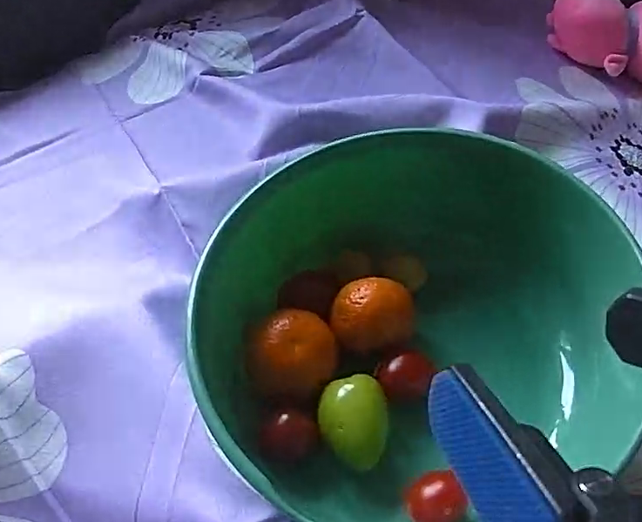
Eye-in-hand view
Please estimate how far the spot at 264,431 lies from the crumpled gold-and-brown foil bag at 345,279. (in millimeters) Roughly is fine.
Crumpled gold-and-brown foil bag not found
Estimate the true distance between the spot at 451,495 and the spot at 185,119. (in millimeters) Roughly is fine.
Approx. 326 mm
